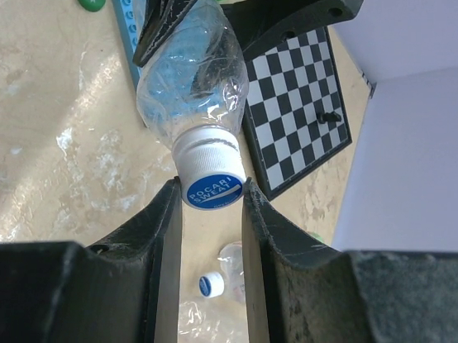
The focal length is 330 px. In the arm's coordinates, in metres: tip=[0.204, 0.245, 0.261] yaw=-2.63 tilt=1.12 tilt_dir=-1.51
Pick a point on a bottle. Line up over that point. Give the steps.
Bottle: pixel (193, 83)
Where the gripper would land: (212, 188)
Gap right in the picture ≈ -0.001 m
Gap up in the picture ≈ 0.052 m
Picture right, in the arm's axes = (cos(yaw), sin(yaw)) = (cos(-2.63), sin(-2.63)) = (-0.872, -0.490)
Picture up, in the arm's axes = (-sin(yaw), cos(yaw)) = (0.490, -0.872)
Move = gap right × picture right + gap up × picture up = -0.001 × (-0.872, -0.490) + 0.052 × (0.490, -0.872) = (0.026, -0.045) m
New position = tip + move = (0.204, 0.245) + (0.026, -0.045) = (0.230, 0.200) m
Distance to move = √(0.026² + (-0.045)²) = 0.052 m
Lined up to begin with (within 0.02 m)? 0.052 ≥ 0.02, so no
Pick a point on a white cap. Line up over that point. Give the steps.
White cap: pixel (206, 153)
Where the gripper would land: (212, 188)
Gap right in the picture ≈ -0.007 m
Gap up in the picture ≈ 0.016 m
Picture right, in the arm's axes = (cos(yaw), sin(yaw)) = (cos(-2.63), sin(-2.63)) = (-0.872, -0.490)
Picture up, in the arm's axes = (-sin(yaw), cos(yaw)) = (0.490, -0.872)
Move = gap right × picture right + gap up × picture up = -0.007 × (-0.872, -0.490) + 0.016 × (0.490, -0.872) = (0.014, -0.011) m
New position = tip + move = (0.204, 0.245) + (0.014, -0.011) = (0.218, 0.234) m
Distance to move = √(0.014² + (-0.011)²) = 0.018 m
Lined up to begin with (within 0.02 m)? 0.018 < 0.02, so yes
